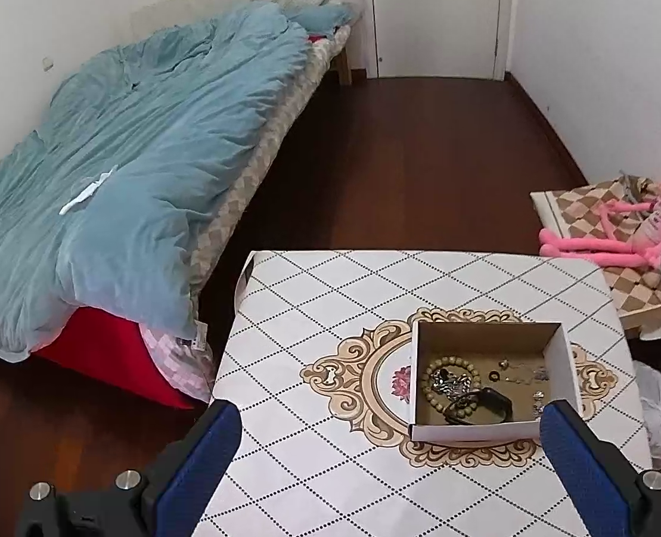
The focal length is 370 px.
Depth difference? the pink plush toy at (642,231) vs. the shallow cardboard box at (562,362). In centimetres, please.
32.4 cm
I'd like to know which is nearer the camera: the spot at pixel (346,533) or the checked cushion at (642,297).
The spot at pixel (346,533)
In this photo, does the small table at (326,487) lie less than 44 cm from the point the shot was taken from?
Yes
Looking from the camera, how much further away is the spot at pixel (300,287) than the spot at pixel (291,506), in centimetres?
20.2 cm
